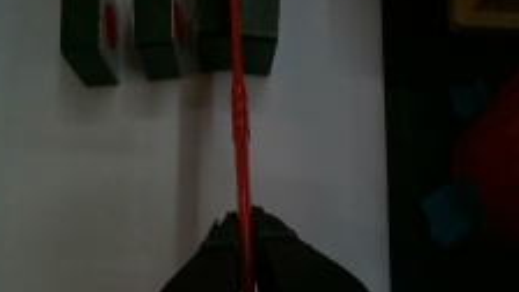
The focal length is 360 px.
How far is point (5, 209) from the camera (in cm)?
18.5
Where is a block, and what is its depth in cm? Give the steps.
Position in the image: (158, 17)
Opposite edges: (135, 22), (172, 19)
Size in pixels = √((172 - 135)² + (22 - 19)²) = 37 px
Real size ≈ 1.6 cm
Distance = focal length × real size / size in pixels = 360 × 1.6 / 37 = 15.6 cm
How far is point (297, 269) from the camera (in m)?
0.092
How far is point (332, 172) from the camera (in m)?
0.192
